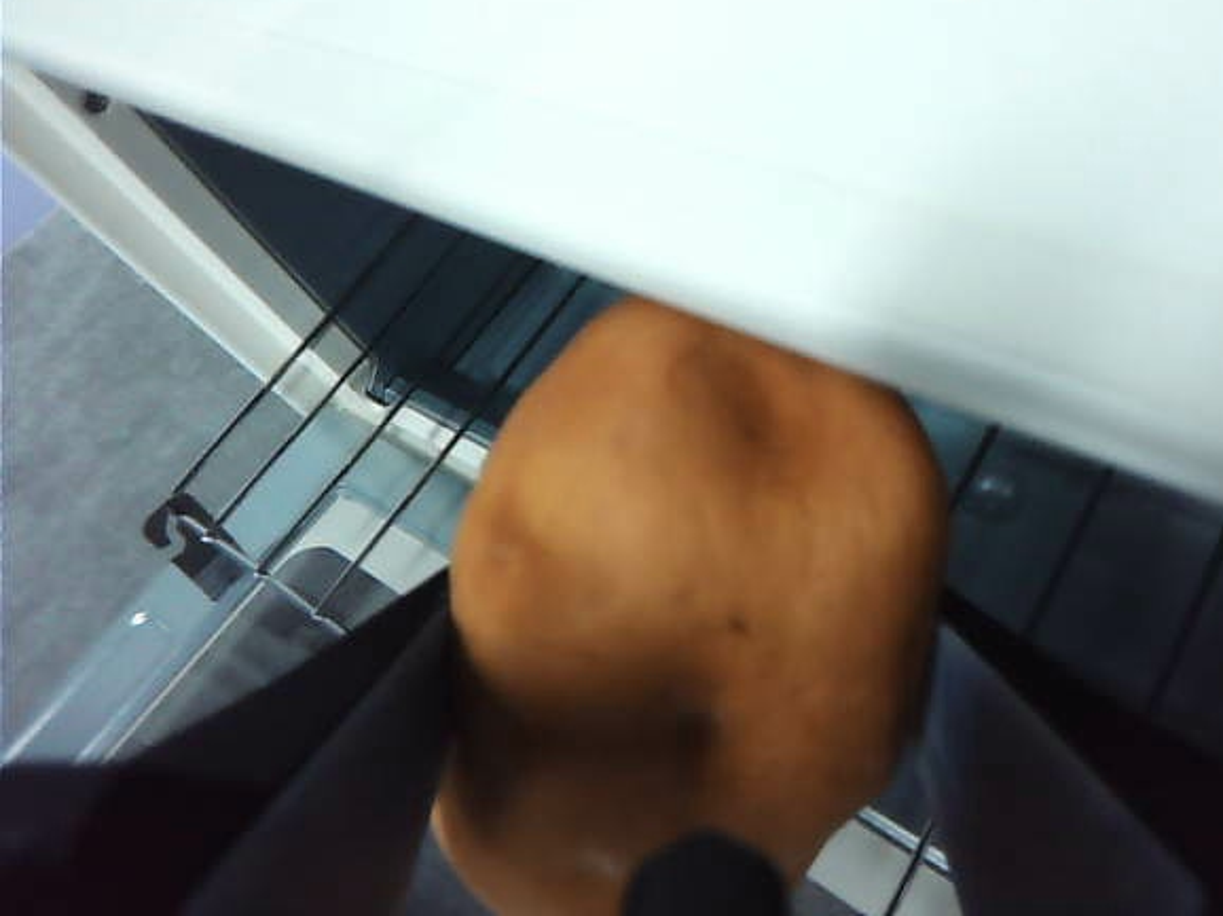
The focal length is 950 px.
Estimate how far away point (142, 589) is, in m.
0.357
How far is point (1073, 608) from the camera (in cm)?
24.6
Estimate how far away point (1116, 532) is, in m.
0.254
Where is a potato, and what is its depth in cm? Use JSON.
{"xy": [699, 601], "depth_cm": 9.6}
